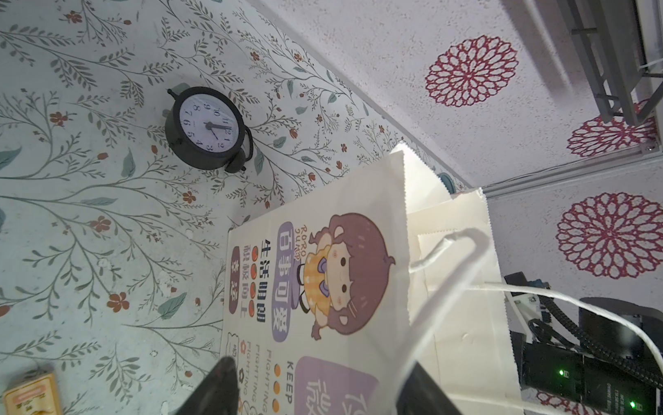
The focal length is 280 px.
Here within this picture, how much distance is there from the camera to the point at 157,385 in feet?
0.89

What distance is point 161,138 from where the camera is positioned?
32.5 cm

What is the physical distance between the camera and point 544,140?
735 millimetres

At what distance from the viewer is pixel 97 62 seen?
29.8 cm

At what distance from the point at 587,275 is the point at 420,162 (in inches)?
32.86

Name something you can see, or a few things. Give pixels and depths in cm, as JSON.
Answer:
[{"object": "clock", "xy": [204, 126], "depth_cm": 33.1}]

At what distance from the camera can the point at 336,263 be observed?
168 mm

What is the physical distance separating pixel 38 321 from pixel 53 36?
26.8 centimetres

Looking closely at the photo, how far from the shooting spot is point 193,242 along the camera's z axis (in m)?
0.32

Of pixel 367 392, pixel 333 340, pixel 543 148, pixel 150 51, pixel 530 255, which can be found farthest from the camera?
pixel 530 255

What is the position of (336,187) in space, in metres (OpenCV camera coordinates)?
(0.002, -0.012, 0.185)

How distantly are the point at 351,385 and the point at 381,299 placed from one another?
0.05 meters

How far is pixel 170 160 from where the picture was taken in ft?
1.07

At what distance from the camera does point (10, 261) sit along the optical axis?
222 mm

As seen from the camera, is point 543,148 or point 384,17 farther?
point 543,148

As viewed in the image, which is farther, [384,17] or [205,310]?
[384,17]

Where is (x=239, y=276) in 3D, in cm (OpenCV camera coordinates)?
(-10.4, 7.2, 30.0)

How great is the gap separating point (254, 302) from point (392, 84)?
1.825 feet
